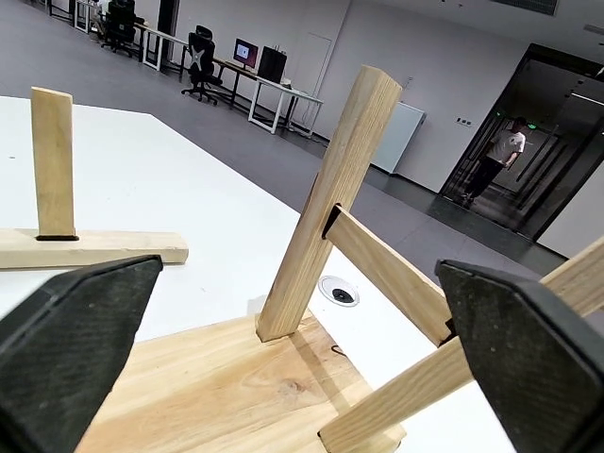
Taking depth into account, what's the distance between the surface at (179, 405) and the surface at (156, 368)? Give it in centimeters. Number only.
=> 3.0
From the viewpoint of this shot, is the surface at (371, 96) under 39 cm away? Answer yes or no.
=> Yes
How far does the surface at (390, 408) lie from the point of view of this shot? Give it in centimeters. Number only.
=> 15.9
Can you tell how far the surface at (156, 368) is from the camera? Give it in centimeters. Number only.
=> 18.9
The surface at (390, 408) to the surface at (366, 349), how far? Give it in centimeters. Number only.
=> 14.4
How far off is the surface at (179, 405) from whoever took this picture? Give it in centimeters. Number only.
=> 17.6
Depth ordering question: the surface at (335, 425) in front of the surface at (366, 349) relative to the camera? Answer yes or no.
=> Yes
